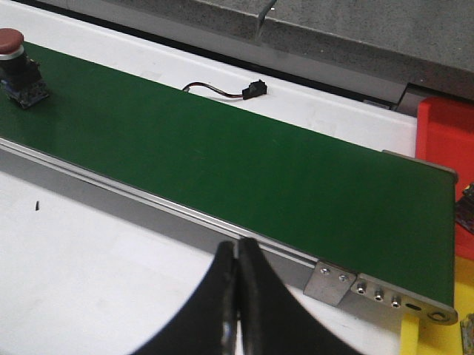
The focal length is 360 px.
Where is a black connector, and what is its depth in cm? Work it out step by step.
Position in the image: (257, 89)
Opposite edges: (242, 92), (266, 85)
Apparent size = sqrt((266 - 242)^2 + (92 - 85)^2) = 25 px
Actual size: about 3.8 cm
Depth = focal length * actual size / apparent size = 360 * 3.8 / 25 = 54.7 cm
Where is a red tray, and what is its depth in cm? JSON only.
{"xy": [445, 133], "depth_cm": 51.6}
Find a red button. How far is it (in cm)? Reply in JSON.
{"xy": [12, 38], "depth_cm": 35.6}
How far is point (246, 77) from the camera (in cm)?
57.6
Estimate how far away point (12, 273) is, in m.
0.355
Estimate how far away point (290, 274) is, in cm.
36.7
